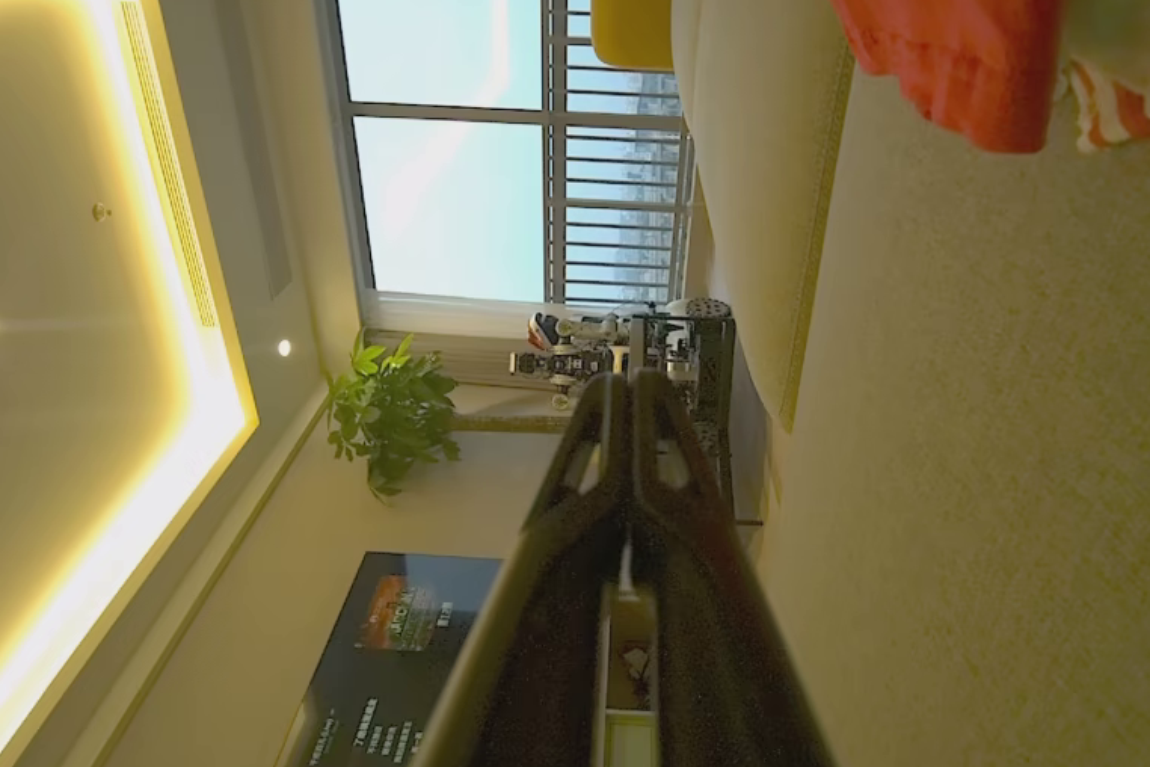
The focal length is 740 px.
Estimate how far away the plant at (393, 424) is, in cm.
385.9
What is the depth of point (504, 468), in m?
3.929
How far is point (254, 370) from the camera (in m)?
3.847
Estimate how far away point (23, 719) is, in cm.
226.6
